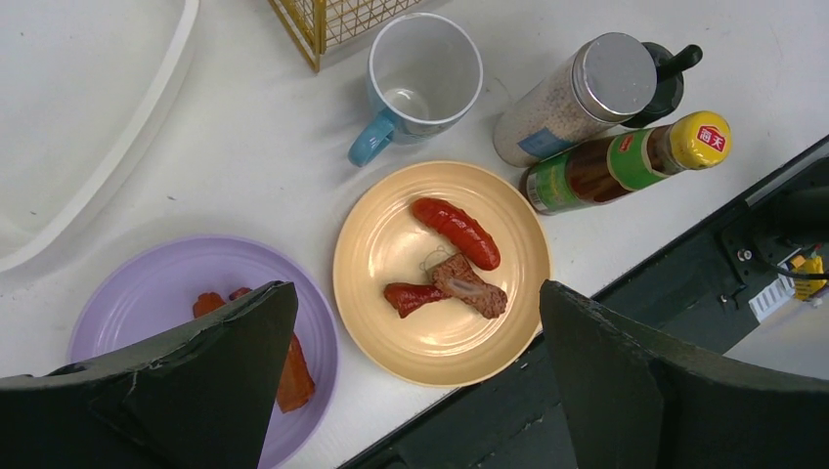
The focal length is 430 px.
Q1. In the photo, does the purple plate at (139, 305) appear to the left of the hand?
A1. Yes.

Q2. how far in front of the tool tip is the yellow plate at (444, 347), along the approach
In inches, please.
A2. 3.5 inches.

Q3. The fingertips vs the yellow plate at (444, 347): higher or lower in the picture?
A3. Higher.

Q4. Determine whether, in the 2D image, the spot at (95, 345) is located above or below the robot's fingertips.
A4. Below.

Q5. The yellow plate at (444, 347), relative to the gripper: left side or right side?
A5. Right.

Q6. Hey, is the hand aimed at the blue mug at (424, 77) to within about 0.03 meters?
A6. No.

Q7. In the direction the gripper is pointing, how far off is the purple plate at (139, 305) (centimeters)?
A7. 9.0 centimeters.

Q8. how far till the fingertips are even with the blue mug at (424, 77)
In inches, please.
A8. 10.2 inches.

